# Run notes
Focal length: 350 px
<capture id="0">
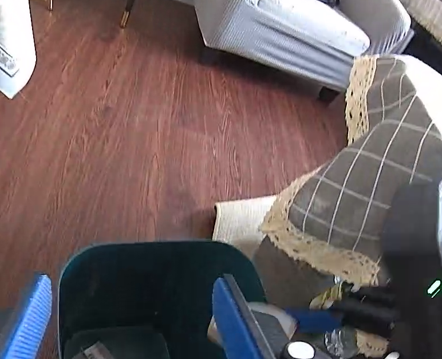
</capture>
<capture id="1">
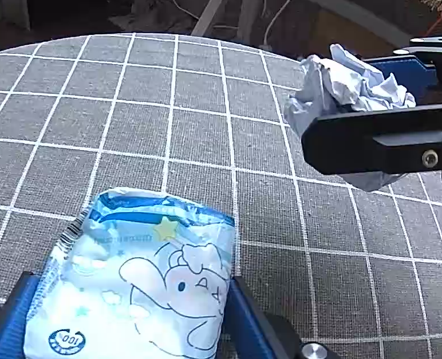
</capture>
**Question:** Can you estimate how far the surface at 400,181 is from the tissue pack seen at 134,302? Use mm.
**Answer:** I'd say 169 mm.

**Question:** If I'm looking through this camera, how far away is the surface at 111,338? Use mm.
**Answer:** Approximately 87 mm.

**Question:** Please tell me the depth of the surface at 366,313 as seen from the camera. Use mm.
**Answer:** Its depth is about 133 mm.

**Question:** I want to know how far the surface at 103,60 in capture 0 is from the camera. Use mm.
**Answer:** It's about 1005 mm away.

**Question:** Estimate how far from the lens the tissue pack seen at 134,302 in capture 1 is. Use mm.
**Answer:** Depth: 97 mm.

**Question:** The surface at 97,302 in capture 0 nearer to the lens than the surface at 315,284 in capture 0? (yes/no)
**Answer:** yes

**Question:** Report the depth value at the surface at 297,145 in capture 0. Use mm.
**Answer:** Roughly 1125 mm.

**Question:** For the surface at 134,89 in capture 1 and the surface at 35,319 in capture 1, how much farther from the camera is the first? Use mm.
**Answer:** 108 mm more distance.

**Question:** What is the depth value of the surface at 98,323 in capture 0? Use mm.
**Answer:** About 508 mm from the camera.

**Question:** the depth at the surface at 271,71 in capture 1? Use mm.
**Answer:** Roughly 238 mm from the viewpoint.

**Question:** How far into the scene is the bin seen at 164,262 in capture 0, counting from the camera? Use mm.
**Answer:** 401 mm from the camera.

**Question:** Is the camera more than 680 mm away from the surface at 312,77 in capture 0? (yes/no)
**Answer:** yes

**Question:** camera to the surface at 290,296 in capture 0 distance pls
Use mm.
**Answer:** Around 576 mm.

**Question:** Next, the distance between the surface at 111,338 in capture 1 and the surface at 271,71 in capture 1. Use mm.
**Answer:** I get 204 mm.

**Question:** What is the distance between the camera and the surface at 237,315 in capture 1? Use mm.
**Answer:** That's 103 mm.

